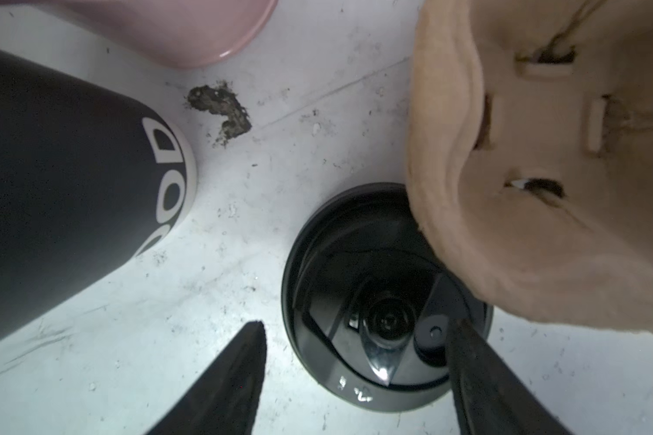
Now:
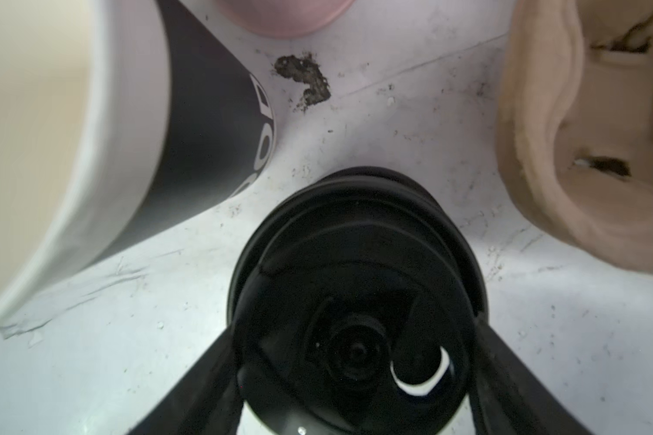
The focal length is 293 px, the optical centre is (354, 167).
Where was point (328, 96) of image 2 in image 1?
[248, 127]
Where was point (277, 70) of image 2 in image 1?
[190, 103]
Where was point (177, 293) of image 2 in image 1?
[107, 351]
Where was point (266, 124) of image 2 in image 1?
[170, 170]
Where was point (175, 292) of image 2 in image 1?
[104, 350]
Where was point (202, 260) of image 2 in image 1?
[130, 314]
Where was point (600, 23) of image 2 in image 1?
[519, 35]
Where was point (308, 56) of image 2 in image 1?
[223, 85]
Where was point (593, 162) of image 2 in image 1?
[526, 182]
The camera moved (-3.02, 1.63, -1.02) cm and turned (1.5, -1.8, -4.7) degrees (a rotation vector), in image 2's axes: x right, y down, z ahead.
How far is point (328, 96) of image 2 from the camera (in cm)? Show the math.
Same point in image 1: (248, 127)
Lens distortion: small
With the camera's turn undone = (248, 127) rotated by (-1.5, 1.8, 4.7) degrees = (262, 127)
Disparity in x = 262 − 328 = -66 px
Pixels from centre = 262 − 354 = -92 px
Depth = (focal length × move right − pixels from centre × move ahead) / disparity = (293 × (-3.02) − (-92) × (-1.02)) / (-66) = (-884.86 − 93.84) / (-66) = -978.7 / (-66) = 14.8 cm
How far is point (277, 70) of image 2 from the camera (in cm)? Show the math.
Same point in image 1: (190, 103)
Lens distortion: small, but non-square pixels can throw off triangulation
Depth by eye ≈ 15.1 cm
